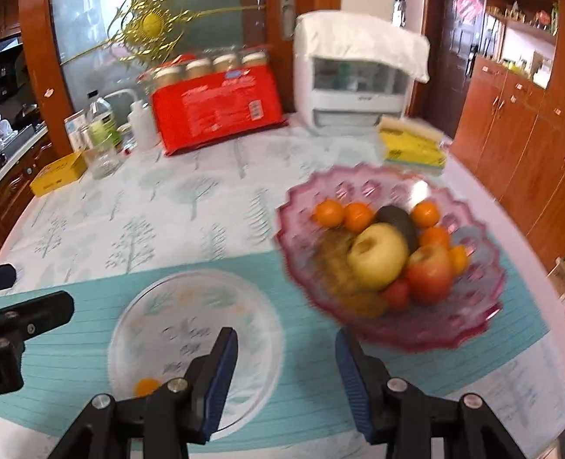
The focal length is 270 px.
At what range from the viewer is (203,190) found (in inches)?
17.61

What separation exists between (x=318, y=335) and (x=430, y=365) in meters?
0.129

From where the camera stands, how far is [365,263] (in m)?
0.258

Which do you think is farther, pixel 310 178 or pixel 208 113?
pixel 208 113

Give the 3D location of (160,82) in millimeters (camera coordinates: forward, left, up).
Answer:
(472, 260, 329)

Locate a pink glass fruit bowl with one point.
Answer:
(451, 331)

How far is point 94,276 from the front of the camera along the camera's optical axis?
0.320 m

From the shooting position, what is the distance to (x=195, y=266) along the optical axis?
0.329m

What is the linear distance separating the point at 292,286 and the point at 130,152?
1.894 ft

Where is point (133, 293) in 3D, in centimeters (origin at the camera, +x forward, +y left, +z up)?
(30.0, 19.5, -7.7)

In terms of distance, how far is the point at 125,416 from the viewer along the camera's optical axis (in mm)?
56

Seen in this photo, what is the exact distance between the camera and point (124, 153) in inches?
23.55

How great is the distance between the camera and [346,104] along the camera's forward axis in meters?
0.527

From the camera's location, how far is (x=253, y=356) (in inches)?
9.65

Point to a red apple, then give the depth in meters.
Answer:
[427, 272], 0.243 meters

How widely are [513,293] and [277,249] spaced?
364 millimetres

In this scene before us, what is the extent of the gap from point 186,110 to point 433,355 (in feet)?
1.982

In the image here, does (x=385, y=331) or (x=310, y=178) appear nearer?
(x=385, y=331)

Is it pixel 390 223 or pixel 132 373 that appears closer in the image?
pixel 132 373

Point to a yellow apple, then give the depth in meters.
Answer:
(379, 254), 0.256 meters
